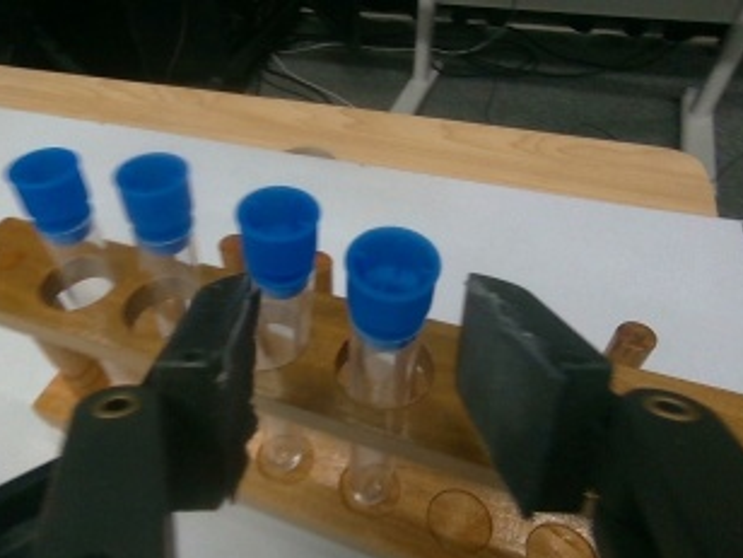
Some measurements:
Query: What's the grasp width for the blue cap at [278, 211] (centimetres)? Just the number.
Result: 1.4
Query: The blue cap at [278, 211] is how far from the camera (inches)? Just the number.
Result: 4.0
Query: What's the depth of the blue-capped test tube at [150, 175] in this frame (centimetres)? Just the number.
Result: 11.6
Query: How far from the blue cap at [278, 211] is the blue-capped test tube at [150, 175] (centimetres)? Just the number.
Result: 3.4
